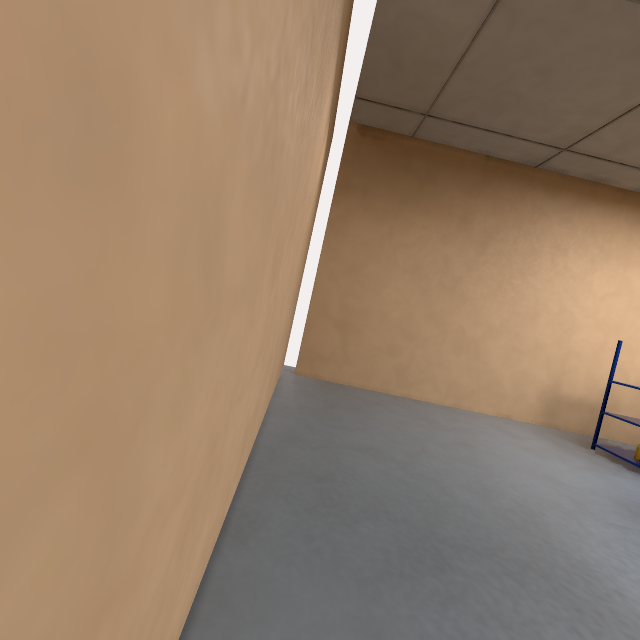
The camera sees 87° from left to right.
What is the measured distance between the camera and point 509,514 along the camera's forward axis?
7.610 ft

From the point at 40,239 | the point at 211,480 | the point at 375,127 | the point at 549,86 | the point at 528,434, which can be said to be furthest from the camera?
the point at 375,127

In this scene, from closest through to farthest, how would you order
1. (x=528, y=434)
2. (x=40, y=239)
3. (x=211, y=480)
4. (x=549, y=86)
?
(x=40, y=239) < (x=211, y=480) < (x=549, y=86) < (x=528, y=434)

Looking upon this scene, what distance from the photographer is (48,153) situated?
0.668 ft

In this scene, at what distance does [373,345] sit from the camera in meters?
5.280

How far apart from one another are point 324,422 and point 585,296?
4877 millimetres

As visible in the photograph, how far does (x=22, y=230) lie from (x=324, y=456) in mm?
2649

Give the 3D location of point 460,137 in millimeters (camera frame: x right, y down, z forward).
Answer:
(2056, -2671, 4900)

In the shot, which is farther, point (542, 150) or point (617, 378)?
point (617, 378)

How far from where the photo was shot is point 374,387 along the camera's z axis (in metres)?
5.313

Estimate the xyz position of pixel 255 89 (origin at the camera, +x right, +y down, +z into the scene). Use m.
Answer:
(-0.116, -0.416, 0.604)

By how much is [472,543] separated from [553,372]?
4.584m

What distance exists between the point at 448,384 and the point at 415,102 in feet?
13.352

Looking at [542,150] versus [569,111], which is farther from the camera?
[542,150]

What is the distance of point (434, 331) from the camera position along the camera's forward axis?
5306mm

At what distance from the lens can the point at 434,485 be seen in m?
2.510

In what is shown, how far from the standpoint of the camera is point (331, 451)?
2.712m

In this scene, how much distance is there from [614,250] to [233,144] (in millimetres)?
6878

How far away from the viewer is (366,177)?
515.0 centimetres

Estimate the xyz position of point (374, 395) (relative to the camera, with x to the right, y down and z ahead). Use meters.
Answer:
(0.816, 1.131, 5.015)

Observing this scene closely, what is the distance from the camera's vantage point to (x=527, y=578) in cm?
170.5

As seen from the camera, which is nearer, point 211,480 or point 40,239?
point 40,239

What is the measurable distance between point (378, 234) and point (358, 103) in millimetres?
1800
